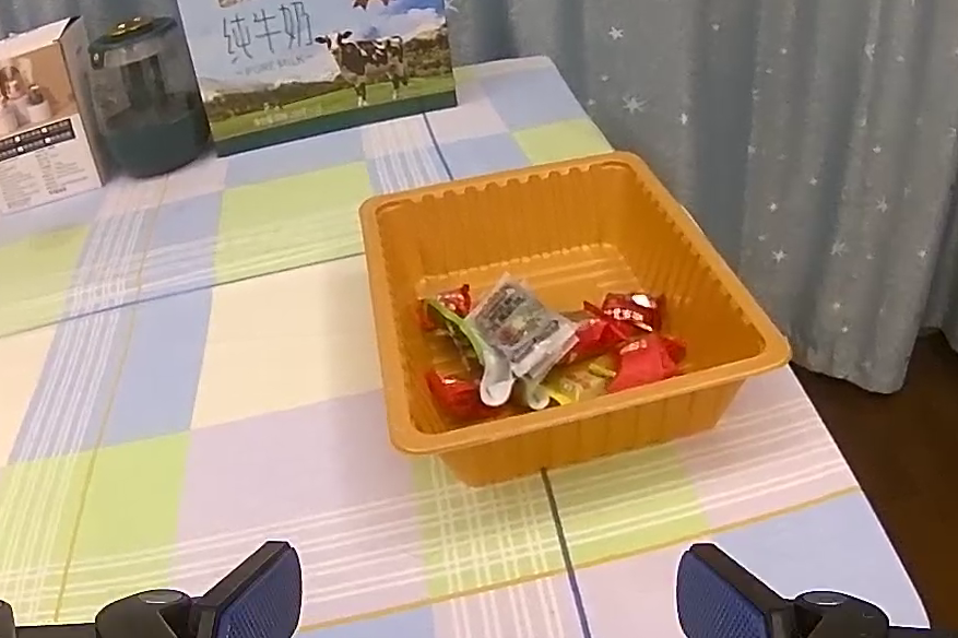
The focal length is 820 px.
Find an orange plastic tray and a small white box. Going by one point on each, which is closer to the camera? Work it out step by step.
Orange plastic tray: at (598, 225), depth ≈ 62.4 cm
Small white box: at (21, 82), depth ≈ 74.3 cm
Compare the depths: 62.4 < 74.3
Closer: orange plastic tray
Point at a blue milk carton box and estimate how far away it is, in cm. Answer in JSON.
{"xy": [318, 33], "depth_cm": 79.4}
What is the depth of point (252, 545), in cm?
44.0
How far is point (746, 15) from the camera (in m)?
1.12
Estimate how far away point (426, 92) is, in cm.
85.9
